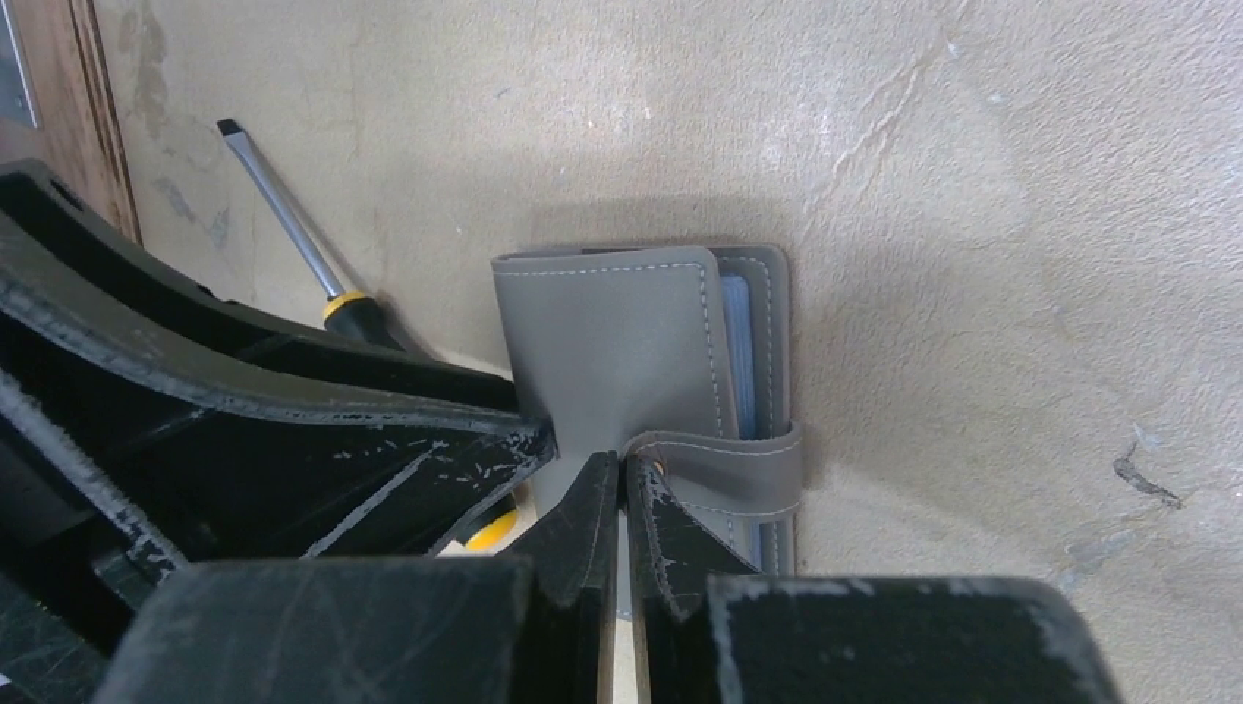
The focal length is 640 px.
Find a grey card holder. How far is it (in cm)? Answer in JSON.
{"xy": [645, 329], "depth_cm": 14.9}
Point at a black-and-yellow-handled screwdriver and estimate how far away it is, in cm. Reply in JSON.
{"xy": [355, 321], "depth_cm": 22.3}
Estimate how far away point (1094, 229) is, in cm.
11.2
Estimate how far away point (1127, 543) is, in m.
0.124
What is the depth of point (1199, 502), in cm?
11.5
